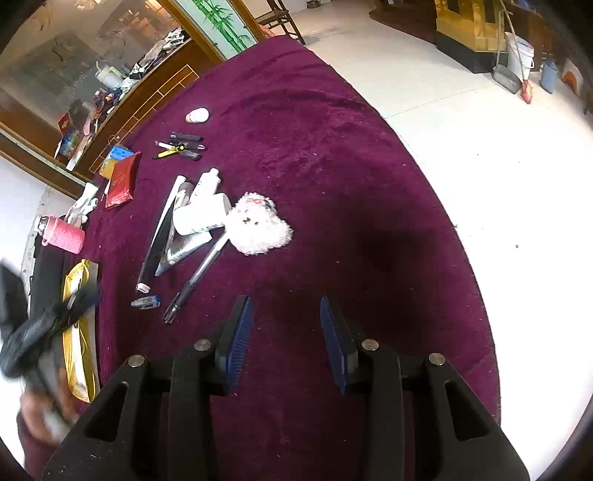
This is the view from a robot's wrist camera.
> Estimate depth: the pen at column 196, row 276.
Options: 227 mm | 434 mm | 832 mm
227 mm
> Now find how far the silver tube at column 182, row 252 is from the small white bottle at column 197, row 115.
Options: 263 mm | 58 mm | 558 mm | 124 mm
263 mm
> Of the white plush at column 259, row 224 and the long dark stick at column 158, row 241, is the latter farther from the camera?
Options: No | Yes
Yes
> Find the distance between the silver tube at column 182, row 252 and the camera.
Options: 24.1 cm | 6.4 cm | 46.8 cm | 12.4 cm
24.1 cm
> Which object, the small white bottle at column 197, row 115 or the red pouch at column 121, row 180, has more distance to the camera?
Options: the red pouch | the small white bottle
the red pouch
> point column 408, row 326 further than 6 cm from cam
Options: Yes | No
Yes
